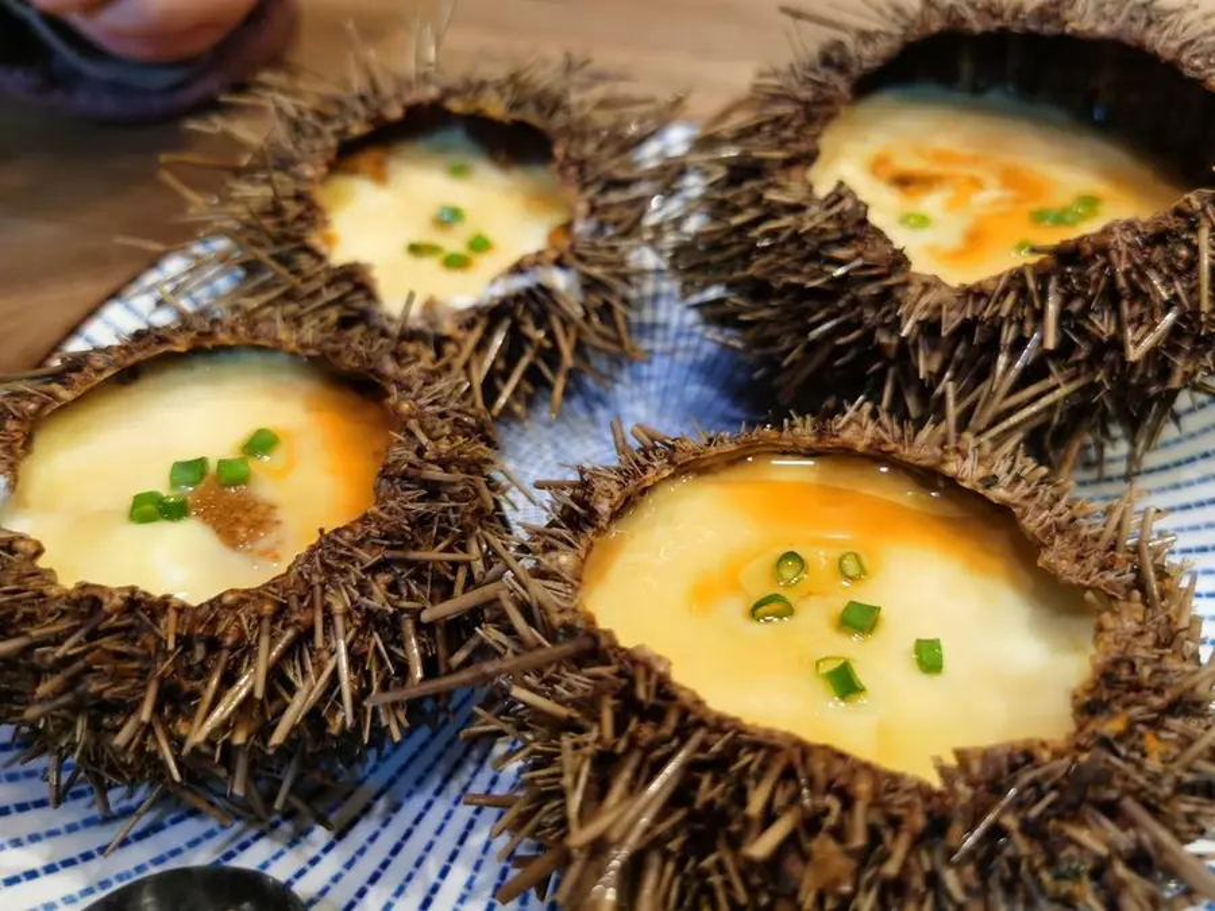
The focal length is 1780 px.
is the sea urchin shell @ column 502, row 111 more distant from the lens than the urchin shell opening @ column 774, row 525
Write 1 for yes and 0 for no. 1
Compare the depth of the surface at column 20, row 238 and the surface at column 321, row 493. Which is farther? surface at column 20, row 238
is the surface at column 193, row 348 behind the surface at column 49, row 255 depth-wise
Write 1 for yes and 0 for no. 0
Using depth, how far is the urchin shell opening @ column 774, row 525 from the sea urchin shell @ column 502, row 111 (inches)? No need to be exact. 4
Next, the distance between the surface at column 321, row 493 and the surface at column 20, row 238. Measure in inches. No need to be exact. 5
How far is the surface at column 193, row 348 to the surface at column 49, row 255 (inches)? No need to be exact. 3
